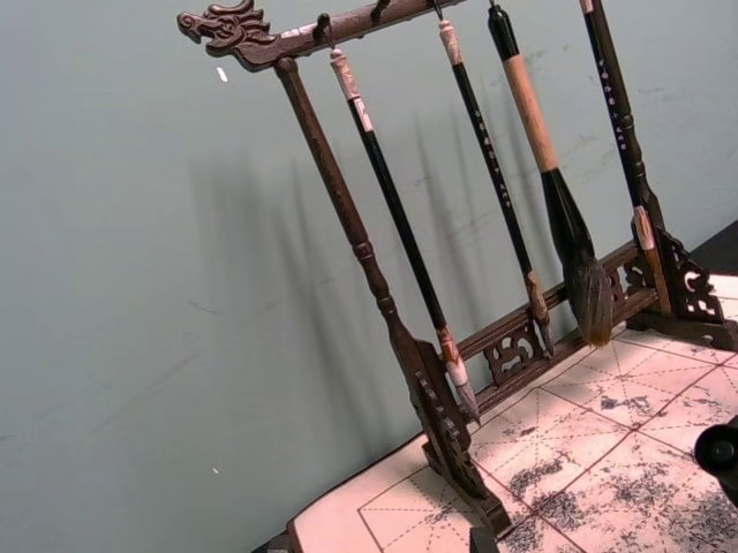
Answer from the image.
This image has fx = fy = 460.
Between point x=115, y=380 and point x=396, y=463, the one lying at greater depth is point x=396, y=463.
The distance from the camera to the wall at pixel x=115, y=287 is 38.4 centimeters.
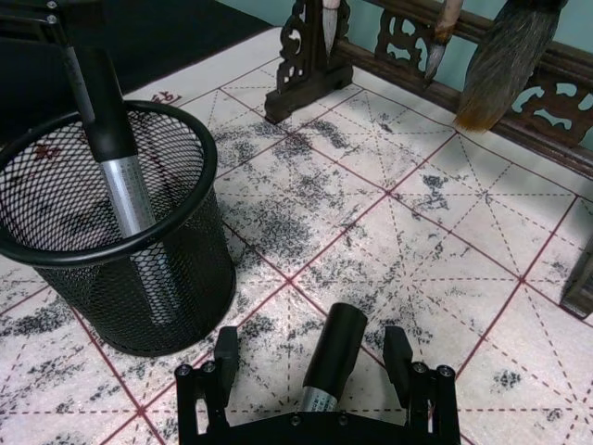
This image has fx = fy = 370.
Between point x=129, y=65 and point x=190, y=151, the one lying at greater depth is point x=129, y=65.
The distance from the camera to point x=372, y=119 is 31.4 centimeters.
